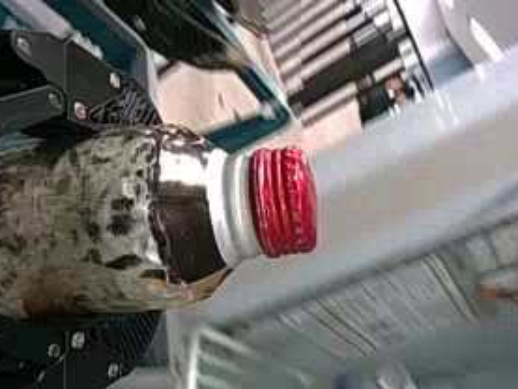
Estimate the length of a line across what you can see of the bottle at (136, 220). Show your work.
Actual size: about 5.9 cm
Edges: (130, 130), (143, 309)
Apparent size = sqrt((143 - 130)^2 + (309 - 130)^2) = 179 px
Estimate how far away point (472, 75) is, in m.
0.21
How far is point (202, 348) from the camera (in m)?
0.31
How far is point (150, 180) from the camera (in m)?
0.12
